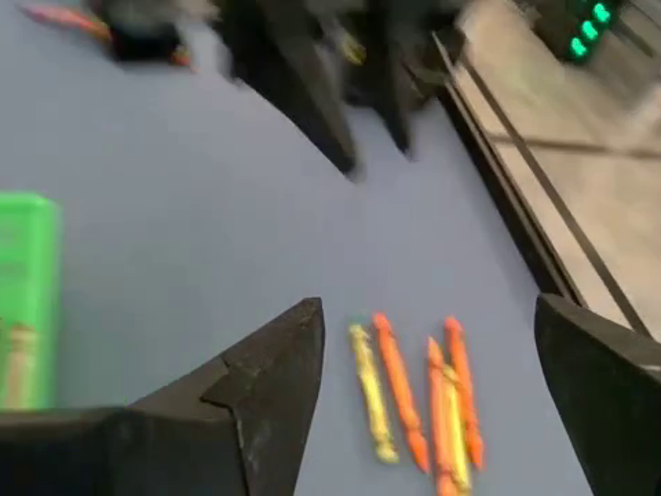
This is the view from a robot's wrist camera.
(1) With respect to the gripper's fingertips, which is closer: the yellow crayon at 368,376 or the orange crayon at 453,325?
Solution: yellow crayon
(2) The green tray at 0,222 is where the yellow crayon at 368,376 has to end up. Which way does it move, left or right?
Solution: left
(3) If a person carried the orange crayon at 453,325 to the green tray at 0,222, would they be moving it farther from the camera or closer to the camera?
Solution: closer
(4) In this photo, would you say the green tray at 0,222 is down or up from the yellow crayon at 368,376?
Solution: up
